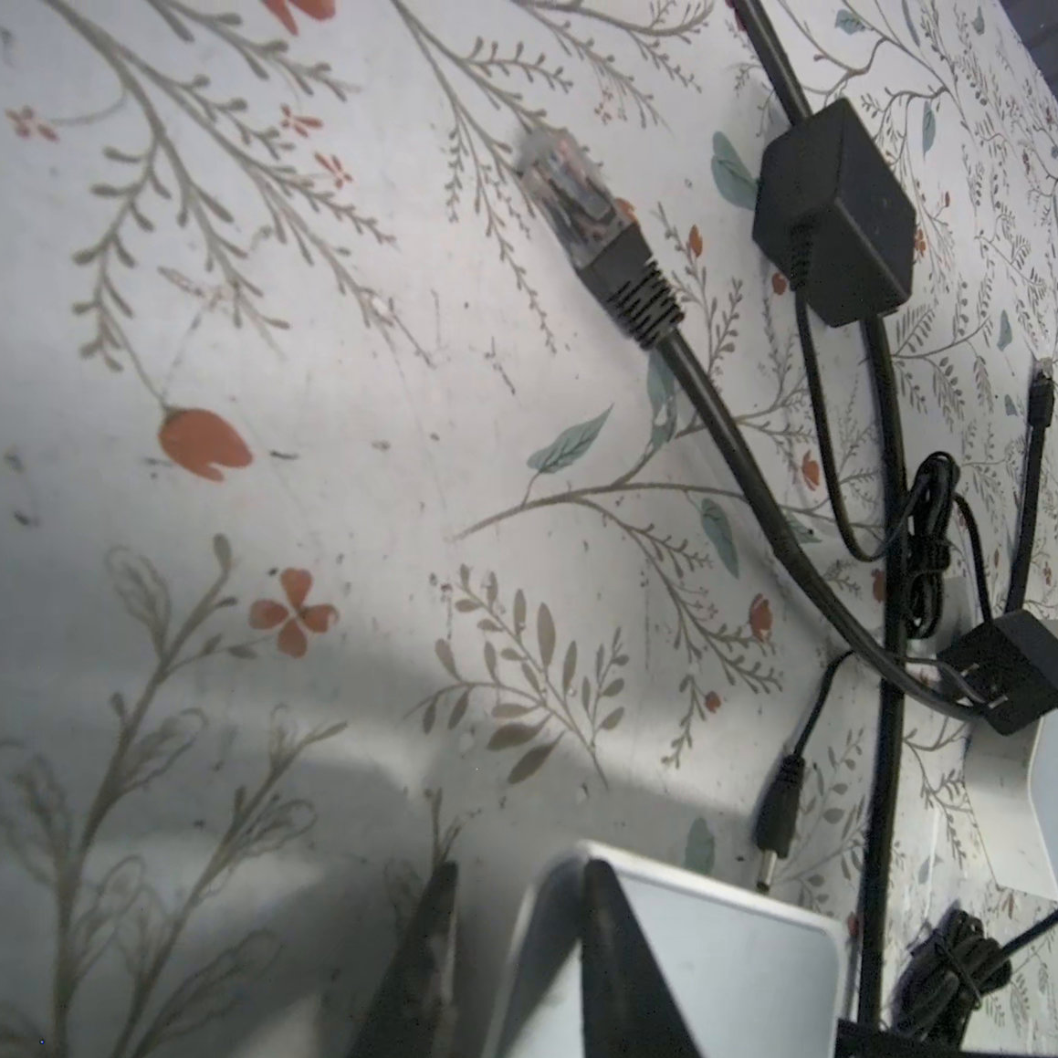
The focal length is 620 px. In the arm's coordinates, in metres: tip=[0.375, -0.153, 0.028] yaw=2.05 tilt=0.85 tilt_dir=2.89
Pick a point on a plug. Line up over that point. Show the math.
Plug: pixel (1010, 659)
Where the gripper would land: (515, 903)
Gap right in the image ≈ 0.227 m
Gap up in the image ≈ 0.027 m
Image right, in the arm's axes = (cos(yaw), sin(yaw)) = (cos(2.05), sin(2.05)) = (-0.461, 0.887)
Image up, in the arm's axes = (-sin(yaw), cos(yaw)) = (-0.887, -0.461)
Move = gap right · image right + gap up · image up = 0.227 · (-0.461, 0.887) + 0.027 · (-0.887, -0.461) = (-0.129, 0.189) m
Target = tip + move = (0.375, -0.153) + (-0.129, 0.189) = (0.246, 0.036) m
Distance to move = √((-0.129)² + 0.189²) = 0.229 m
Already lined up (within 0.02 m)? 0.229 ≥ 0.02, so no
